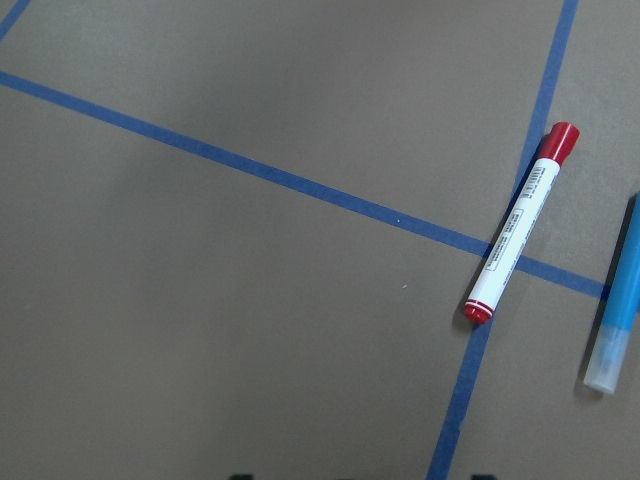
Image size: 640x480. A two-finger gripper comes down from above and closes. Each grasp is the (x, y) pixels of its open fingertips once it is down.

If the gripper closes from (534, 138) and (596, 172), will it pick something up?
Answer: No

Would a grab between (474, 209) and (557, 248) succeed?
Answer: Yes

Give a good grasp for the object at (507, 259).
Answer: [[492, 205], [549, 234]]

